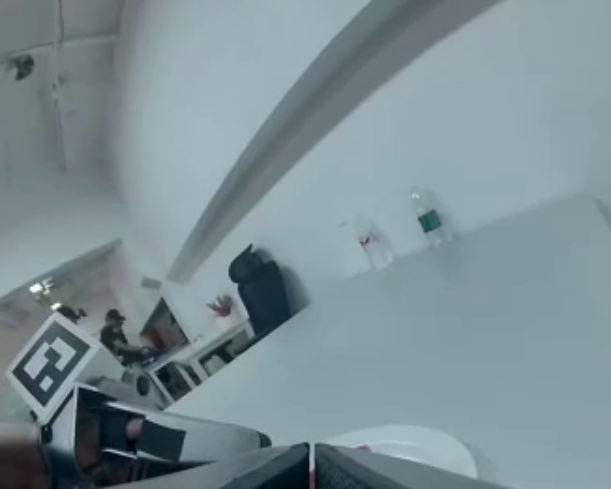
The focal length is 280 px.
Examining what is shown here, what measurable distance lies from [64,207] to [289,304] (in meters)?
2.522

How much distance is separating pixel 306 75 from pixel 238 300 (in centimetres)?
159.8

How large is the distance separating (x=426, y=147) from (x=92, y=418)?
1.001 meters

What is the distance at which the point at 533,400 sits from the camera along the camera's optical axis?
6.20 inches

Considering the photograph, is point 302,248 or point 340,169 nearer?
point 340,169

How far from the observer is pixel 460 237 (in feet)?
2.827

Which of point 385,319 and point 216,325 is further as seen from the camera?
point 216,325

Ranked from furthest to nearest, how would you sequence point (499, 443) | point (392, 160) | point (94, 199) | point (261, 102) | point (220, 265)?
point (94, 199)
point (220, 265)
point (261, 102)
point (392, 160)
point (499, 443)

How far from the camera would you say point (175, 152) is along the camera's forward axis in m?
1.632

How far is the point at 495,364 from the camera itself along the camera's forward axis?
0.225 metres

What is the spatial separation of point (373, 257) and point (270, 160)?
2.202 feet

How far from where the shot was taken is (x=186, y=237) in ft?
6.199

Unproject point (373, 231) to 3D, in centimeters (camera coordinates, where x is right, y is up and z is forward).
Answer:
(26.7, 5.6, 111.1)

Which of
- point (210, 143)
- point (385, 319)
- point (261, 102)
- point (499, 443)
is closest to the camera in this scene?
point (499, 443)

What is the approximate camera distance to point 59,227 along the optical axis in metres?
2.308

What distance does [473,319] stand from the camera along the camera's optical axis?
33.4 cm

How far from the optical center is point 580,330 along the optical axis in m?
0.192

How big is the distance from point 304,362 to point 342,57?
94.8 centimetres

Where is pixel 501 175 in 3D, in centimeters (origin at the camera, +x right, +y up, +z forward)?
(56.4, 22.6, 74.5)

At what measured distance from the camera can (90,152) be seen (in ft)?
8.413

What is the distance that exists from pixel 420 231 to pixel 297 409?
0.808 m

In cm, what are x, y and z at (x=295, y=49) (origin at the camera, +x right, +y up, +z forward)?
(-3.7, 65.7, 90.4)

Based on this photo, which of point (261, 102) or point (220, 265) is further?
point (220, 265)
